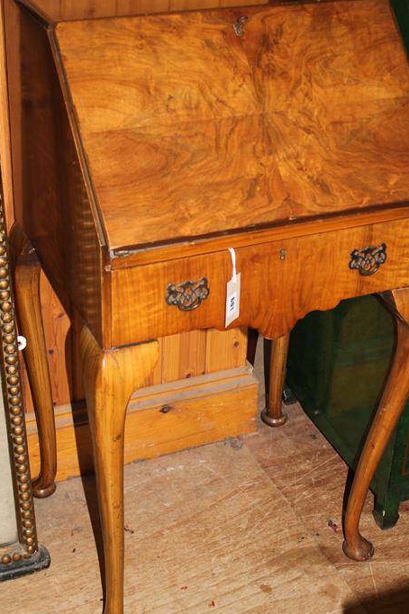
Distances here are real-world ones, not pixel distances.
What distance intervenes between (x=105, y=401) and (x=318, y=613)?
0.78 metres

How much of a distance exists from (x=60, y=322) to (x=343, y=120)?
90cm

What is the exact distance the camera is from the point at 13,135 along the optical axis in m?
1.94

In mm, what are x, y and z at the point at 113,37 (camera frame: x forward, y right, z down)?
(1609, -156, -466)

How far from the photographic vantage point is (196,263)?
162cm

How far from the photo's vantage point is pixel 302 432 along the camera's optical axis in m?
2.64

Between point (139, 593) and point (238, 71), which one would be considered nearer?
point (238, 71)

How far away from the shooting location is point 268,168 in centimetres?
166

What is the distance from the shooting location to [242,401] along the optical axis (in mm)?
2563

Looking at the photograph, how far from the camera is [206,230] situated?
1.59 meters

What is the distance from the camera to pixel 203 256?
162cm

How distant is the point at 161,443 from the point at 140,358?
2.96 feet

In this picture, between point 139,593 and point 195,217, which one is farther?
point 139,593

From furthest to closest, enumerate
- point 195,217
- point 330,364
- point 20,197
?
point 330,364 > point 20,197 > point 195,217

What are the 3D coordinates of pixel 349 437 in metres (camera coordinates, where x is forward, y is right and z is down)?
(2.47, 0.39, 0.35)

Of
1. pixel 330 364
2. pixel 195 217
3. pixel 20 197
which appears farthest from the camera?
pixel 330 364

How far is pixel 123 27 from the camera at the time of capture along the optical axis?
1622 mm

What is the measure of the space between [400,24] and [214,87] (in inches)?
20.9

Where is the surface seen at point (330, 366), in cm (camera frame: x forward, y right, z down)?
(250, 34, 16)

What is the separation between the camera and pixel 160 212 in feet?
5.14

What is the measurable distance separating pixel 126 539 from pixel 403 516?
702 millimetres

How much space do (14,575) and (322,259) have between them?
1.04 meters
